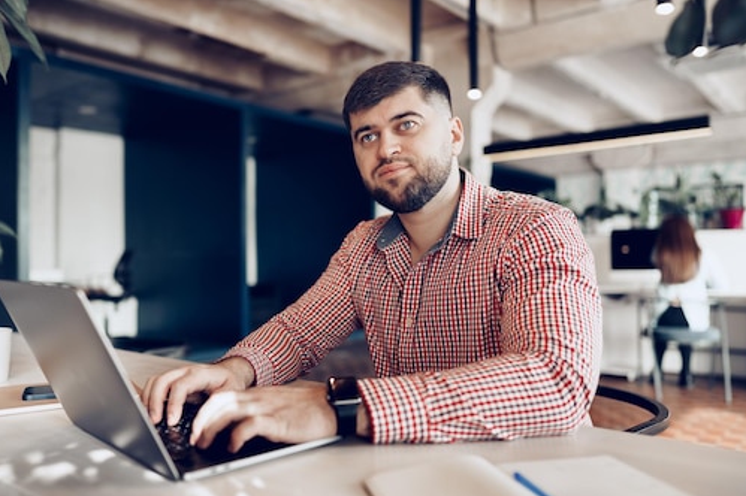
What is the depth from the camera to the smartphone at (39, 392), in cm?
125.8
